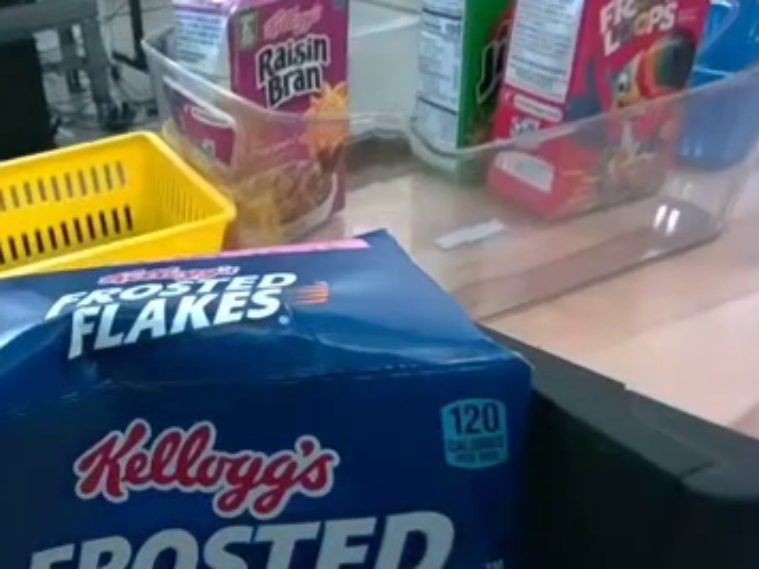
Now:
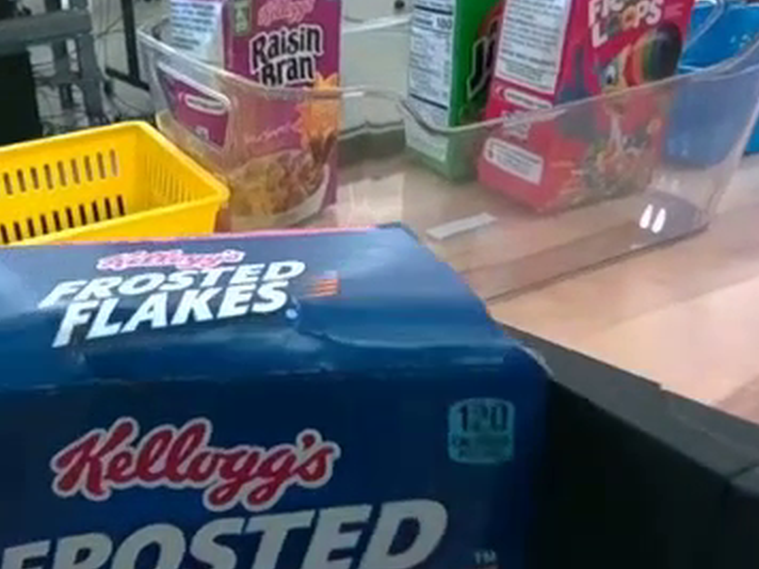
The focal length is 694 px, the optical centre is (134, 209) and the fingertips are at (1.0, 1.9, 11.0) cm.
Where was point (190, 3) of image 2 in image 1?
[195, 16]
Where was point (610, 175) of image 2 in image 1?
[622, 181]
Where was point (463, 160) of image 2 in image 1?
[473, 168]
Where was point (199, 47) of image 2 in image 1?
[205, 61]
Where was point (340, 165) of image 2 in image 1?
[348, 170]
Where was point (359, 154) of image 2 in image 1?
[367, 159]
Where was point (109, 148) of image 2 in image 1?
[116, 159]
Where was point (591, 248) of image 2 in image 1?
[603, 256]
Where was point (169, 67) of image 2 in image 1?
[174, 82]
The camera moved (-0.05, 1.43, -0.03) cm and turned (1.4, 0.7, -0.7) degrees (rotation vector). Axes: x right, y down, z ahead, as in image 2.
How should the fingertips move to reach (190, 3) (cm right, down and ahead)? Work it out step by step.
In image 1: (195, 16)
Lens distortion: small
With the camera's turn undone = (195, 16) rotated by (-1.4, -0.7, 0.7) degrees = (188, 35)
Disparity in y = 35 − 3 = 32 px
Pixels from centre = 35 − 209 = -174 px
Depth = (focal length × move down − pixels from centre × move ahead) ÷ disparity = (694 × 1.43 − (-174) × (-0.03)) ÷ 32 = (992.42 − 5.22) ÷ 32 = 987.2 ÷ 32 = 30.9 cm
Right of the camera = (x − centre x) × depth ÷ focal length = (190 − 134) × 30.9 ÷ 694 = 2.5 cm
Down from the camera = (y − centre y) × depth ÷ focal length = (3 − 209) × 30.9 ÷ 694 = -9.2 cm
Offset = (right, down, depth) − fingertips = (2.5, -9.2, 30.9) − (1.0, 1.9, 11.0) = (1.5, -11.1, 19.9) cm
If I closed now, would that point be between the fingertips? no
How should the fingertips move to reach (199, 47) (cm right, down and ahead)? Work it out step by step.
In image 1: (205, 61)
Lens distortion: small
With the camera's turn undone = (205, 61) rotated by (-1.4, -0.7, 0.7) degrees = (198, 80)
Disparity in y = 80 − 47 = 33 px
Pixels from centre = 80 − 209 = -129 px
Depth = (focal length × move down − pixels from centre × move ahead) ÷ disparity = (694 × 1.43 − (-129) × (-0.03)) ÷ 33 = (992.42 − 3.87) ÷ 33 = 988.55 ÷ 33 = 30.0 cm
Right of the camera = (x − centre x) × depth ÷ focal length = (199 − 134) × 30.0 ÷ 694 = 2.8 cm
Down from the camera = (y − centre y) × depth ÷ focal length = (47 − 209) × 30.0 ÷ 694 = -7.0 cm
Offset = (right, down, depth) − fingertips = (2.8, -7.0, 30.0) − (1.0, 1.9, 11.0) = (1.8, -8.9, 19.0) cm
If I closed now, would that point be between the fingertips? no
